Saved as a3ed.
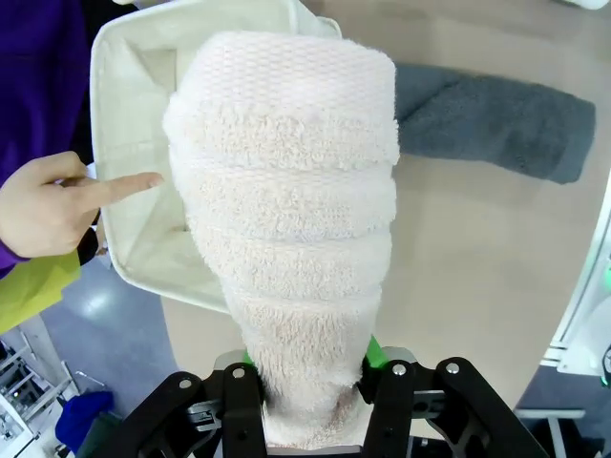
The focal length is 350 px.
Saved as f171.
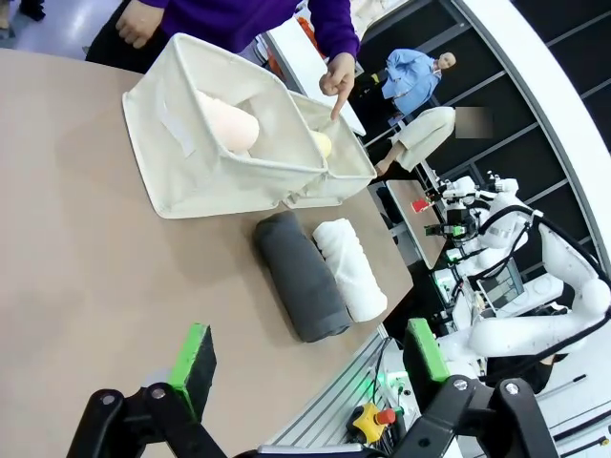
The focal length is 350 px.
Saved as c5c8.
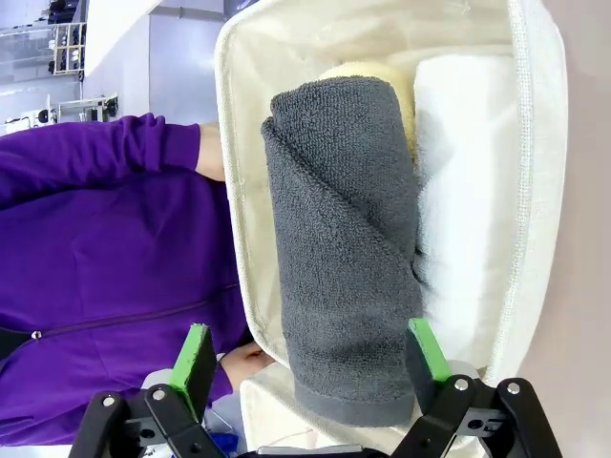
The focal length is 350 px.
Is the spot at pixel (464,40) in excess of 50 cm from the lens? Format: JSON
{"result": false}
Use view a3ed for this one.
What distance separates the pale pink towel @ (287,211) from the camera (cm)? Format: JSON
{"result_cm": 8.3}
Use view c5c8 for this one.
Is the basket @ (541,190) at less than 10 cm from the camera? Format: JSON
{"result": false}
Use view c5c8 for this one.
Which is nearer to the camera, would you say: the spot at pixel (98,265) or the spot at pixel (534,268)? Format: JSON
{"result": "spot at pixel (534,268)"}
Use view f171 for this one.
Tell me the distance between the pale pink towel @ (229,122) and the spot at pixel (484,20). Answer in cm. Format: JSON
{"result_cm": 440.9}
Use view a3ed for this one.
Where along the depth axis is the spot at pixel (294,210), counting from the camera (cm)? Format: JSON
{"result_cm": 8.3}
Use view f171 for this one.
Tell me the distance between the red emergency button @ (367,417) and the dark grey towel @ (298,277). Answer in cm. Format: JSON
{"result_cm": 46.3}
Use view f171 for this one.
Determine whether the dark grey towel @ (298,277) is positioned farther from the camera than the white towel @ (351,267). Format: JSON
{"result": false}
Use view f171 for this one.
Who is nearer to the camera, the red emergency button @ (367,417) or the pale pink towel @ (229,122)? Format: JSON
{"result": "pale pink towel"}
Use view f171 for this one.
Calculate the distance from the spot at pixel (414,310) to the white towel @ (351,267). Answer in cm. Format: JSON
{"result_cm": 153.2}
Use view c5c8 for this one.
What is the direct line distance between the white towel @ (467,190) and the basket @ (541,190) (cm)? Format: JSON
{"result_cm": 5.6}
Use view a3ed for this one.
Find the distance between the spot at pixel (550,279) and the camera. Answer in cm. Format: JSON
{"result_cm": 33.4}
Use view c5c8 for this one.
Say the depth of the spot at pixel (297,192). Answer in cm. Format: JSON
{"result_cm": 17.3}
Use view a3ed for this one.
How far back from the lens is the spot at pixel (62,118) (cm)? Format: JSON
{"result_cm": 43.9}
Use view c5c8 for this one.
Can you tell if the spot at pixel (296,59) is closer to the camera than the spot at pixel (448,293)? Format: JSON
{"result": false}
